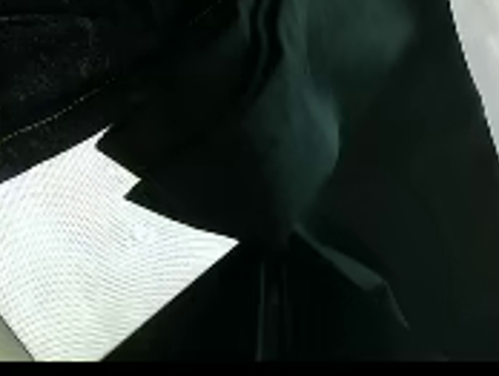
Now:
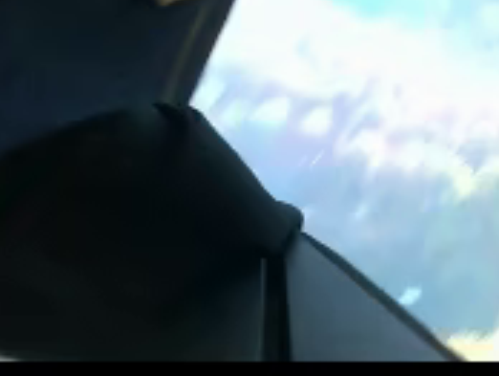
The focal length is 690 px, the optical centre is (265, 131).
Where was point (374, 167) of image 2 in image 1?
out of view
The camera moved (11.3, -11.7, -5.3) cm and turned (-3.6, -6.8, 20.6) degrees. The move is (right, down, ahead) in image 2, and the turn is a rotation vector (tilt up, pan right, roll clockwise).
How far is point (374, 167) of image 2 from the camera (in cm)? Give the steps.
Match in image 1: out of view, so can't triangulate
Estimated depth ≈ 42.2 cm
